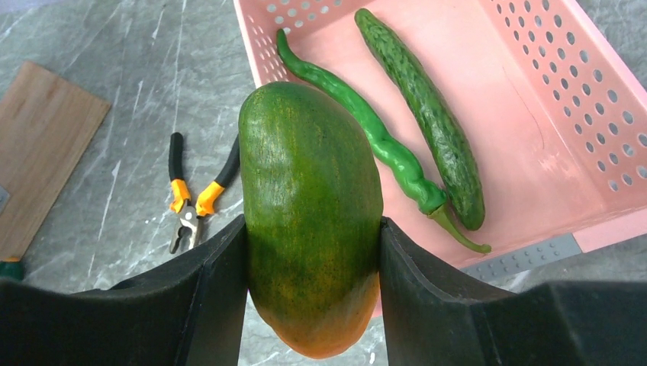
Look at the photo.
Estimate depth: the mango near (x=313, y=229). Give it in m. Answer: approx. 0.114 m
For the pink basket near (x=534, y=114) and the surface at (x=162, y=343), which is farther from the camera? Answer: the pink basket near (x=534, y=114)
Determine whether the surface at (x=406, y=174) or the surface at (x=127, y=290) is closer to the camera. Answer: the surface at (x=127, y=290)
